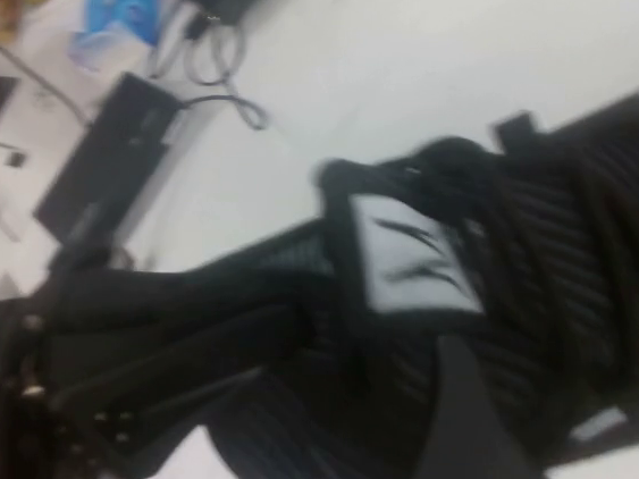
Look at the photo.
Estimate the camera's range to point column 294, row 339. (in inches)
About 7.9 inches.
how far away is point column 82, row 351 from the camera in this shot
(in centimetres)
About 20.3 centimetres.
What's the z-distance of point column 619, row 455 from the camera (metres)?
About 0.378 metres.
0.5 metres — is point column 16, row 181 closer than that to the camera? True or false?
False.
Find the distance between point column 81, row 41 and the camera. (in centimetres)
About 79.2 centimetres.
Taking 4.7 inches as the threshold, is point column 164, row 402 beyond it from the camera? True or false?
True.
